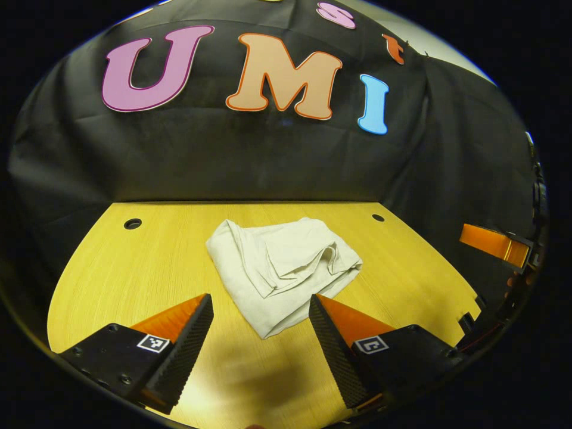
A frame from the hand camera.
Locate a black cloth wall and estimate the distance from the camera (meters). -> column 216, row 161, 0.430 m
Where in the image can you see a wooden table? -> column 151, row 268
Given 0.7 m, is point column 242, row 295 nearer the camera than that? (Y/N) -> Y.
